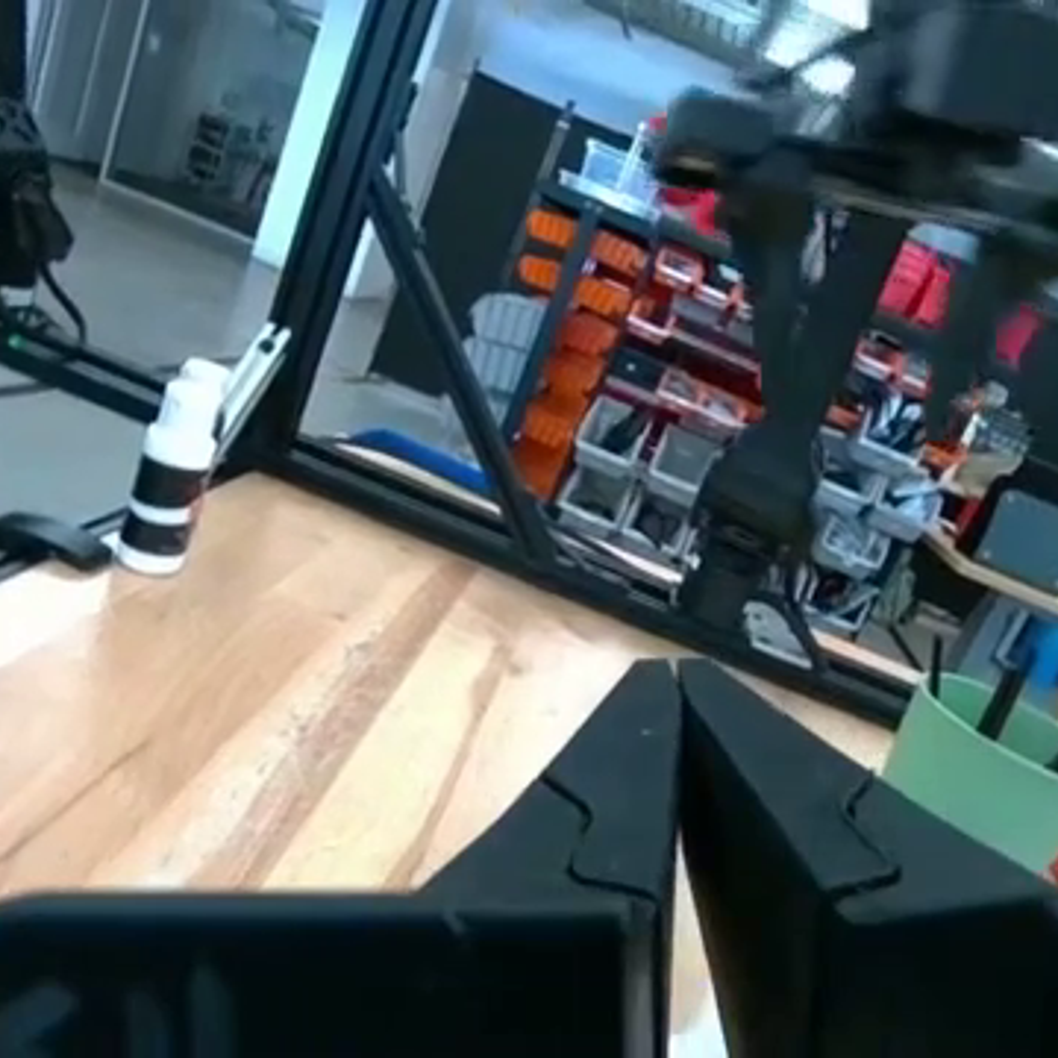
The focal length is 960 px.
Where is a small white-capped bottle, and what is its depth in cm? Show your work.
Pixel: (177, 442)
Opposite edges: (147, 574), (196, 381)
Size in the image = sqrt((196 - 147)**2 + (574 - 381)**2) = 199 px
True size ~ 10.4 cm
Distance from the camera = focal length * true size / size in the image = 960 * 10.4 / 199 = 50.2 cm
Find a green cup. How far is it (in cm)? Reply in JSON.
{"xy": [980, 780], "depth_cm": 37.4}
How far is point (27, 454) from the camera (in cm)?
258.5
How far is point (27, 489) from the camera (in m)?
2.40
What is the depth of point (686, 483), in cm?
236.1
